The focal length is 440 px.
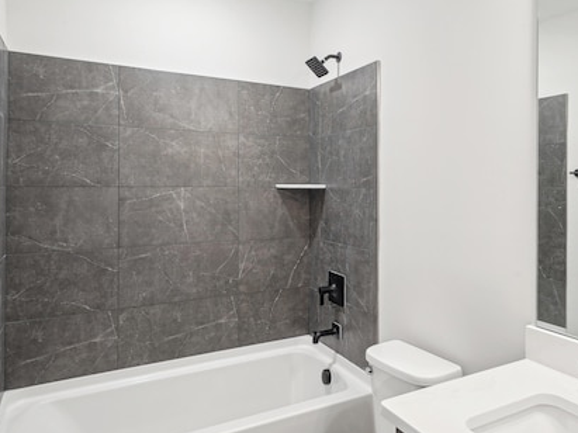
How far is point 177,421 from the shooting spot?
2550 millimetres

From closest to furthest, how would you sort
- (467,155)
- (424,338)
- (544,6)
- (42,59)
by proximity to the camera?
(544,6) < (467,155) < (424,338) < (42,59)

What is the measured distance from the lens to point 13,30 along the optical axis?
2.29 metres

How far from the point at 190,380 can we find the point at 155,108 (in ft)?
4.93

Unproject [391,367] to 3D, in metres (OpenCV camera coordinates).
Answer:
(0.41, 0.60, 1.77)

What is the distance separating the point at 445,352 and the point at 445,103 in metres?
1.04

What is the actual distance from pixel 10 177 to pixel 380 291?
6.13 feet

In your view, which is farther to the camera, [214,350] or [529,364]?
[214,350]

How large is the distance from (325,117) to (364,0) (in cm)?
71

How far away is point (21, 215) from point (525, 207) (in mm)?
2276

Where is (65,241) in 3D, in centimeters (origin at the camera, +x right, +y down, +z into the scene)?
(-111, 11, 244)

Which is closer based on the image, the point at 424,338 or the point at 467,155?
the point at 467,155

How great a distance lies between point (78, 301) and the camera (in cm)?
249

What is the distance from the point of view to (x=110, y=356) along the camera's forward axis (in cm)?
256

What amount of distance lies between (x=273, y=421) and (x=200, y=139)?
5.05ft

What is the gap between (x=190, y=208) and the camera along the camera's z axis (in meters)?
2.65

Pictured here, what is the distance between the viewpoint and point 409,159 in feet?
6.50

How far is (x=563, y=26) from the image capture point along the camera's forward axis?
1.26 meters

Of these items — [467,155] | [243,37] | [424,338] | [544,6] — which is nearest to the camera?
[544,6]

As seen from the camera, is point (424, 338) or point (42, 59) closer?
point (424, 338)

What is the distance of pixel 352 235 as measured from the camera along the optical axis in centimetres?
245

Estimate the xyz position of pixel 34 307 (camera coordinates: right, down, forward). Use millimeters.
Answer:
(-1225, 434, 2413)

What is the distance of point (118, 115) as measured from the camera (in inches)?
97.9
